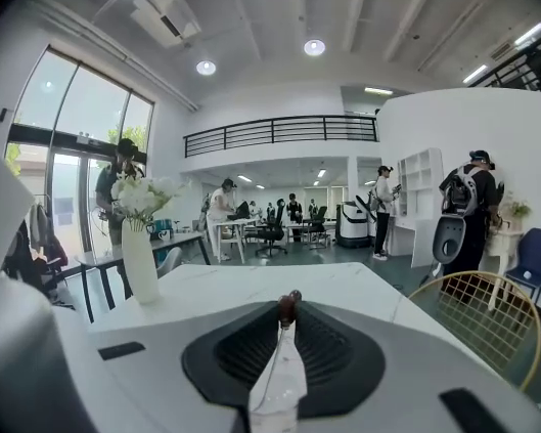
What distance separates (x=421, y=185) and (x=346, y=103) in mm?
4849

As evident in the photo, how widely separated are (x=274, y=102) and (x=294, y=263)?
454.6 centimetres

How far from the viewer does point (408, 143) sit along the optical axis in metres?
2.201

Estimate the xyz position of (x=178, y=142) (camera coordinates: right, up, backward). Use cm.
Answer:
(-304.0, 243.5, -455.3)

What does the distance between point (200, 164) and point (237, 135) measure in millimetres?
1442

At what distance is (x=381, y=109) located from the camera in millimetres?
2926

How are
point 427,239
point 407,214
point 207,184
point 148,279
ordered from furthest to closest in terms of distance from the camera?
1. point 207,184
2. point 407,214
3. point 427,239
4. point 148,279

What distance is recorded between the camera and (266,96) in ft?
13.757

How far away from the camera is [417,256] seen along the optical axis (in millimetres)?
1671

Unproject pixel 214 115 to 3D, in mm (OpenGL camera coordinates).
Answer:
(-1897, 3350, -4589)

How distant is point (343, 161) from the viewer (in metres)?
4.033

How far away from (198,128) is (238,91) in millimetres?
1775

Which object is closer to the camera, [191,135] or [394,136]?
[394,136]

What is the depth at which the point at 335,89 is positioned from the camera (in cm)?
373.6

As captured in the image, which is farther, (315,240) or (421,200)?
(315,240)

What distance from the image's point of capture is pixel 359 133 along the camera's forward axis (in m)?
3.668

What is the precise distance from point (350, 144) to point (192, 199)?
17.227 ft

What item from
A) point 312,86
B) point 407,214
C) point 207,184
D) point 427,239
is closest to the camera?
point 427,239

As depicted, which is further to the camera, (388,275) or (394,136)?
(394,136)

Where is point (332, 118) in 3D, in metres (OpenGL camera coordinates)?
(1.687, 2.802, -3.784)

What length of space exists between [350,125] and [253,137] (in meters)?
2.805

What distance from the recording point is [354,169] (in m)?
3.612

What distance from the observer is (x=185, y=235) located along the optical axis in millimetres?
1579
